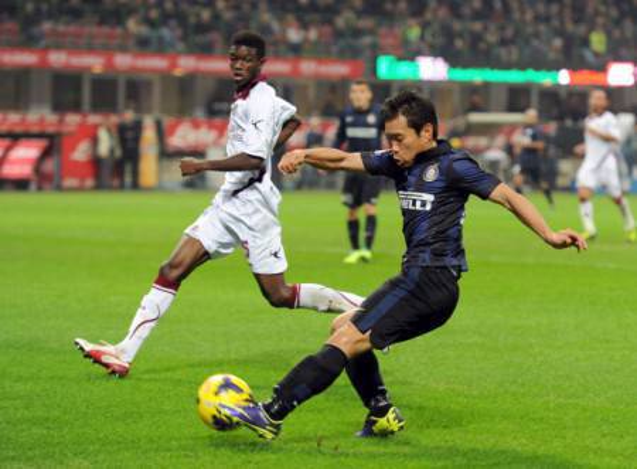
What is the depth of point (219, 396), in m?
7.809
